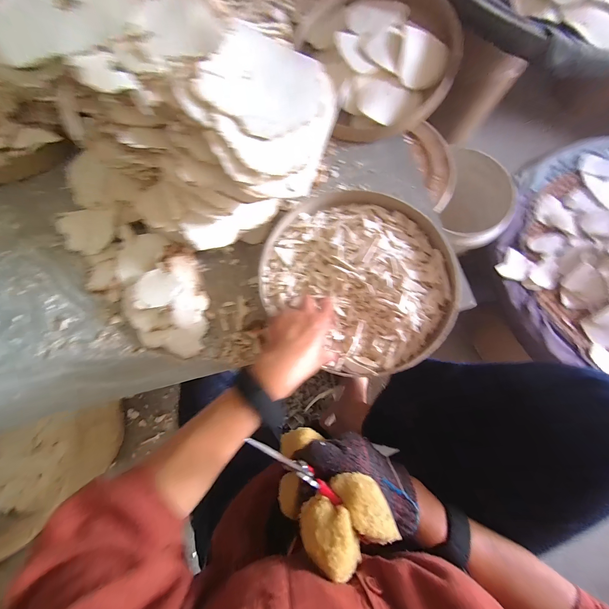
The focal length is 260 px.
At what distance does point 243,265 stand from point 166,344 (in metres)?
0.18

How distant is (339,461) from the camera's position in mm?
256

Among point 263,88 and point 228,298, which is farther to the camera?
point 228,298

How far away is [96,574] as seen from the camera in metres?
0.18

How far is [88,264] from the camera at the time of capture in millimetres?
453

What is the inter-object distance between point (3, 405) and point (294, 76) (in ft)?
2.16

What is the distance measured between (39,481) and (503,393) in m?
1.21

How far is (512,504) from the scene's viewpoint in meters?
0.33

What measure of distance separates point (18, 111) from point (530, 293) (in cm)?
112.7

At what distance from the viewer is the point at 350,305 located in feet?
1.34

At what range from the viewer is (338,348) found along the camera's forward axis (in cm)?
39.2

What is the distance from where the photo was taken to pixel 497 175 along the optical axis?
2.360 feet

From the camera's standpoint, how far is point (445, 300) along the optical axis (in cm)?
40.7

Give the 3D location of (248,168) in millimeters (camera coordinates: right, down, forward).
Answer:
(-65, -158, 299)

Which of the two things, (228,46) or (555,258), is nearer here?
(228,46)

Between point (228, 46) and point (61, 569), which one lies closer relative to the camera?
point (61, 569)

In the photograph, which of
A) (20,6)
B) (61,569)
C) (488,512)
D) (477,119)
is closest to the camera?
(61,569)

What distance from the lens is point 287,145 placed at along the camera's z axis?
0.31m

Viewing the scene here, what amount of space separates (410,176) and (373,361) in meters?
0.36

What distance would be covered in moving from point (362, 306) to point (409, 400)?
0.19m

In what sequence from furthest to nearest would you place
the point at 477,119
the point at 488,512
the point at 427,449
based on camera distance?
the point at 477,119
the point at 427,449
the point at 488,512

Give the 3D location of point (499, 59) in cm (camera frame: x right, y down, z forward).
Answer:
(62.0, -77.9, 81.6)

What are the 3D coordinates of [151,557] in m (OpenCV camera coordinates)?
(-0.117, 0.193, 0.196)
